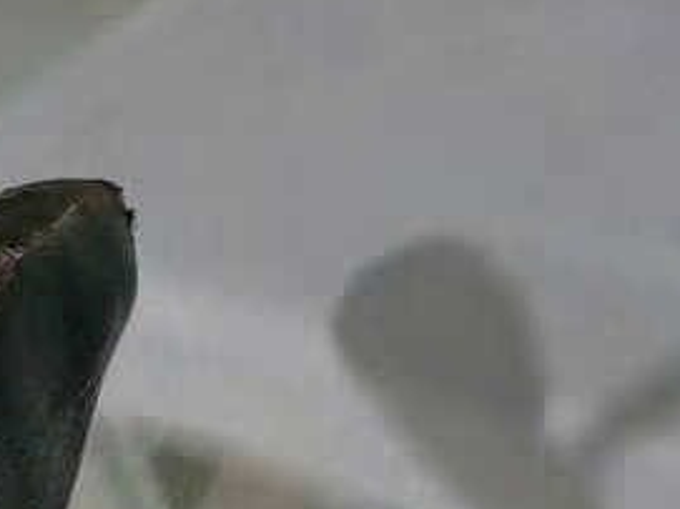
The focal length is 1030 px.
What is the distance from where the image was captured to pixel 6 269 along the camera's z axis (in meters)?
0.08

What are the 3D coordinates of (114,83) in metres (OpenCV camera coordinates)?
(-0.054, -0.041, 0.247)

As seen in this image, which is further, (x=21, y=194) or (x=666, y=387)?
(x=666, y=387)

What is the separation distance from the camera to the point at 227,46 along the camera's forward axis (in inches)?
9.88

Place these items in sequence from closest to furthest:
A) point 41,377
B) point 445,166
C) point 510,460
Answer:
point 41,377
point 510,460
point 445,166

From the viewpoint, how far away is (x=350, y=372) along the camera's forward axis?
0.531ft

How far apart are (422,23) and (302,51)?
0.097ft

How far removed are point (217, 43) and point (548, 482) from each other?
15.1 cm

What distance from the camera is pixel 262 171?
0.673 ft

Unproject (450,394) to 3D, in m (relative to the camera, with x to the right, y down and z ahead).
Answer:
(0.017, 0.021, 0.154)

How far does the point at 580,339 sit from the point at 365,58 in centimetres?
10.2

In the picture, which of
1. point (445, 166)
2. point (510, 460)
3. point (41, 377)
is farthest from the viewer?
point (445, 166)

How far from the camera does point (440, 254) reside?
176 millimetres

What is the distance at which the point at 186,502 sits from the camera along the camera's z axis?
99.1 cm

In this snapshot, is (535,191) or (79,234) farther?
(535,191)

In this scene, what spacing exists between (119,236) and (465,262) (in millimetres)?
82

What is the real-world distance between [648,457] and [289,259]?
71 millimetres

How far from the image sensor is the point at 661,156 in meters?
0.19

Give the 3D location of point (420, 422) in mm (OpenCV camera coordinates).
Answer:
(12, 25, 153)

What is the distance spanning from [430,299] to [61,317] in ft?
0.30

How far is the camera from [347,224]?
186mm

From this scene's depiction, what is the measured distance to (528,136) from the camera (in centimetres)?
19.8

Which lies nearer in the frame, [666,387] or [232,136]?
[666,387]
